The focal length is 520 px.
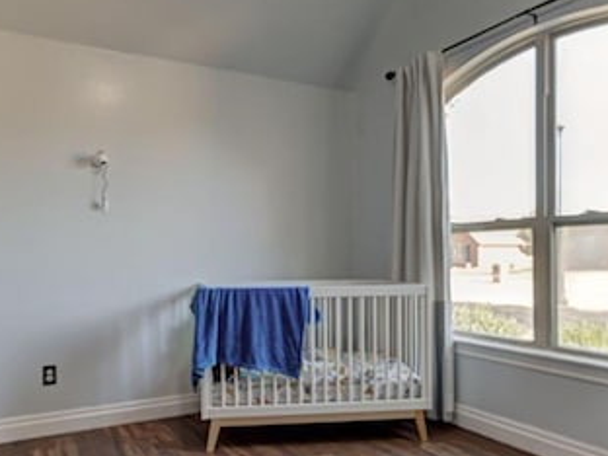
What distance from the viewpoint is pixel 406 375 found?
2933 mm

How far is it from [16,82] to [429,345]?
281cm

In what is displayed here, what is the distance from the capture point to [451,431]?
304 cm

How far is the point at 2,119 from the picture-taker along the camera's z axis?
282 cm

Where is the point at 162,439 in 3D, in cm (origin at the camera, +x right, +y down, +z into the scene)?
(-81, 121, 281)

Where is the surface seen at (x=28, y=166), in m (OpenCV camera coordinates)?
(-1.61, -0.35, 2.89)

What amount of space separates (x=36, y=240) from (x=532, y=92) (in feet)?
9.53

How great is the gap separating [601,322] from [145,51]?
2.99 metres

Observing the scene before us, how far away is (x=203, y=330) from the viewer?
8.77ft

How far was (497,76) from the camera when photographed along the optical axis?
3.20 m

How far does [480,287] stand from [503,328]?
278mm

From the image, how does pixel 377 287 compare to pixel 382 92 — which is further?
pixel 382 92

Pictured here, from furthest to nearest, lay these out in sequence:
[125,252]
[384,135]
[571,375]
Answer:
[384,135] > [125,252] > [571,375]

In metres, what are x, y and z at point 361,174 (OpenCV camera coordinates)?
(0.41, -0.39, 4.01)

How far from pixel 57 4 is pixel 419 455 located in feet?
10.4

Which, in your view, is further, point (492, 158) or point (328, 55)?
point (328, 55)

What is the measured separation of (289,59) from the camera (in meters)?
3.79

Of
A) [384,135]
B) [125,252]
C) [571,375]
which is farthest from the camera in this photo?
[384,135]

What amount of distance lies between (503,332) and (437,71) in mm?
1591

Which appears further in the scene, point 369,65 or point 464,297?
point 369,65

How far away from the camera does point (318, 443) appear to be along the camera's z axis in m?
2.82

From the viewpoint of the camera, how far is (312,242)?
397 cm

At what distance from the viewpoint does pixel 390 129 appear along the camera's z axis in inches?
147
